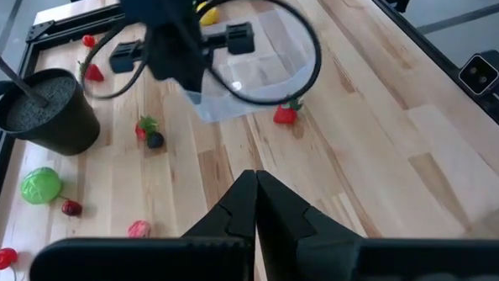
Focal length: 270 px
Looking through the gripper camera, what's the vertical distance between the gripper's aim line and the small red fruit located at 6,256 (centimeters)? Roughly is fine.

down 20

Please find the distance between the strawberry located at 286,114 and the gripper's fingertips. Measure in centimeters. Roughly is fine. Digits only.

30

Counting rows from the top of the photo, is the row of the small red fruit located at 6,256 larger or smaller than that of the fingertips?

larger

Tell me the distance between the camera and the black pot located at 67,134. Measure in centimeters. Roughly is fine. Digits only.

39

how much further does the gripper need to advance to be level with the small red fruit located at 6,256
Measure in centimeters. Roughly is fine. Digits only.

17

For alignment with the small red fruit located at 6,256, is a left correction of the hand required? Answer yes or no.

yes

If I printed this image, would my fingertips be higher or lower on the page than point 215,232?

higher

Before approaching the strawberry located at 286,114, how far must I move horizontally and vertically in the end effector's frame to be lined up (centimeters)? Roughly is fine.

right 6, down 5

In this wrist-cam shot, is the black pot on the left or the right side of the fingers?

left

